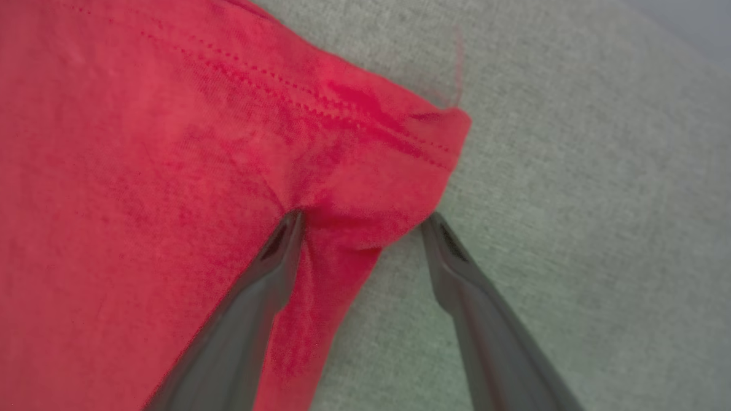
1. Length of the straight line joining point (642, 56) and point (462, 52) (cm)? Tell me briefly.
About 6.7 centimetres, straight-line.
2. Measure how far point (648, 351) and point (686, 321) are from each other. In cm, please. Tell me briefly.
About 2.0 centimetres apart.
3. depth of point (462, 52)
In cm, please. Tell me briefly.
Around 9.7 centimetres.
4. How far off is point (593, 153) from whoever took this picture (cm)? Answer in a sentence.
Its depth is about 10.4 centimetres.
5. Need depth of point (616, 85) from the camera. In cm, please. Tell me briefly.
Somewhere near 10.3 centimetres.
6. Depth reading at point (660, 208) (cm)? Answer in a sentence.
The camera is 10.7 centimetres from point (660, 208).
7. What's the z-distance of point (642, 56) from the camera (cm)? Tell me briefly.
Estimated at 10.3 centimetres.
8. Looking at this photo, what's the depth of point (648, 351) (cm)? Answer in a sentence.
I'd say 11.5 centimetres.
